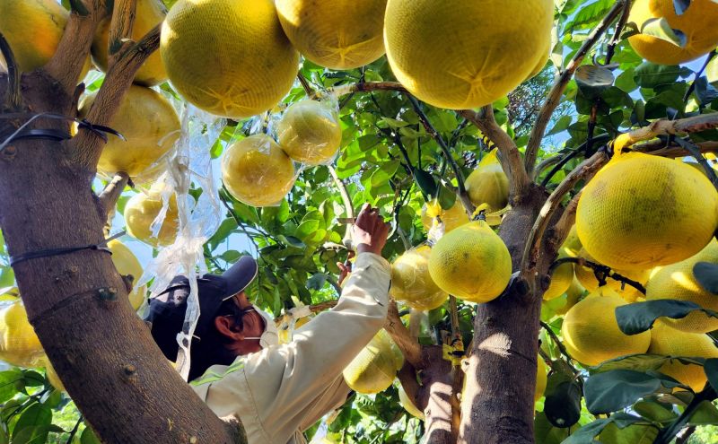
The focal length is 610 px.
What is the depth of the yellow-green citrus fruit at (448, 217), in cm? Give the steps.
Edges: (420, 215), (468, 215)
True span ≈ 17.9 cm
Apparent span = 468 − 420 = 48 px
Distance = focal length × true span ÷ apparent span = 610 × 17.9 ÷ 48 = 227.5 cm
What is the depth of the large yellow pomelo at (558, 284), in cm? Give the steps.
Edges: (567, 262), (553, 299)
True span ≈ 12.3 cm
Apparent span = √((567 − 553)² + (299 − 262)²) = 40 px
Distance = focal length × true span ÷ apparent span = 610 × 12.3 ÷ 40 = 187.6 cm
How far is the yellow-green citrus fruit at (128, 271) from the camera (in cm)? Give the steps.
Edges: (110, 240), (140, 308)
True span ≈ 21.7 cm
Apparent span = √((140 − 110)² + (308 − 240)²) = 74 px
Distance = focal length × true span ÷ apparent span = 610 × 21.7 ÷ 74 = 178.9 cm
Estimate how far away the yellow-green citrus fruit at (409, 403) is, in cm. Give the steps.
Edges: (398, 388), (423, 419)
True span ≈ 16.2 cm
Apparent span = √((423 − 398)² + (419 − 388)²) = 40 px
Distance = focal length × true span ÷ apparent span = 610 × 16.2 ÷ 40 = 247.1 cm
